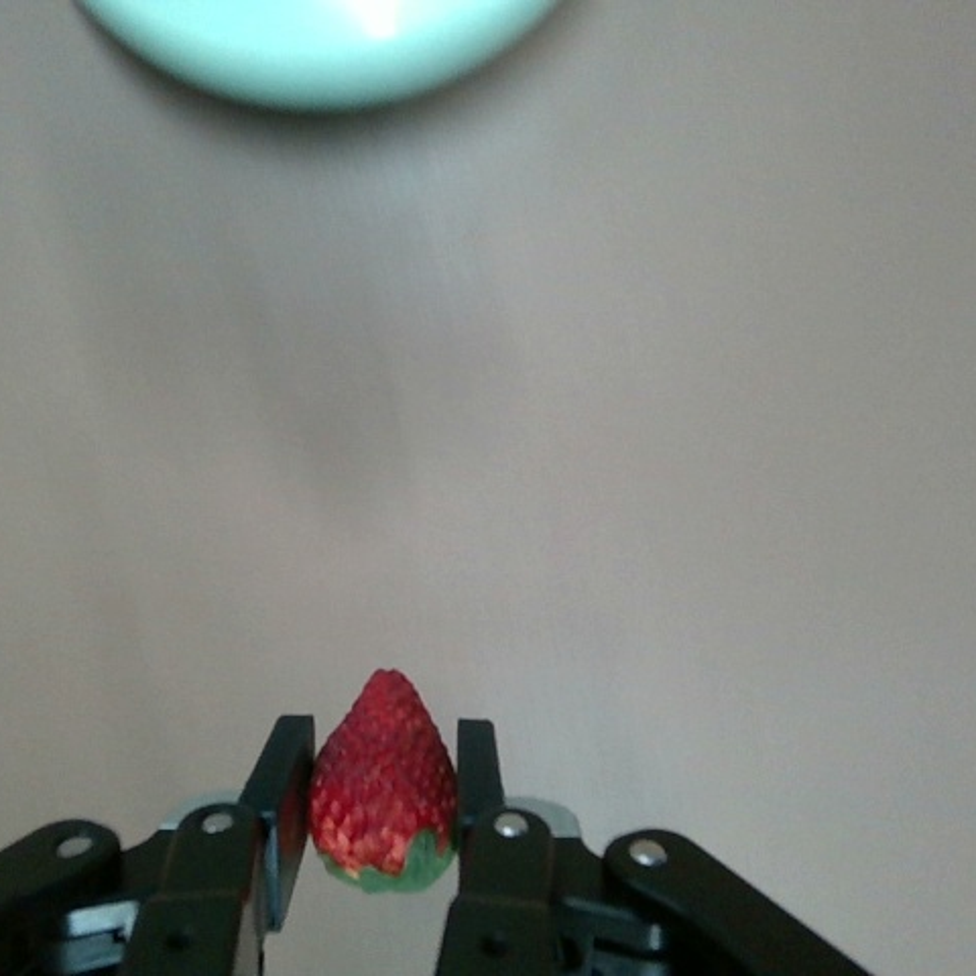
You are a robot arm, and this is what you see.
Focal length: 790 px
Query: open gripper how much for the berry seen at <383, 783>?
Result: 2.6 centimetres
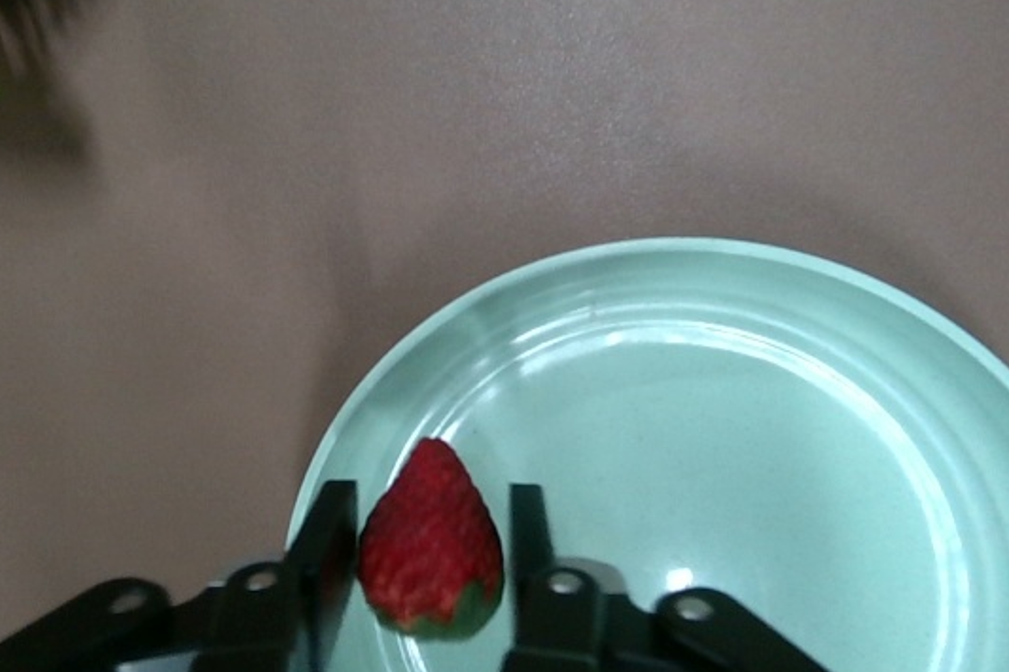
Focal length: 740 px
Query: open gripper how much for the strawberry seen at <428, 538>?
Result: 2.7 centimetres
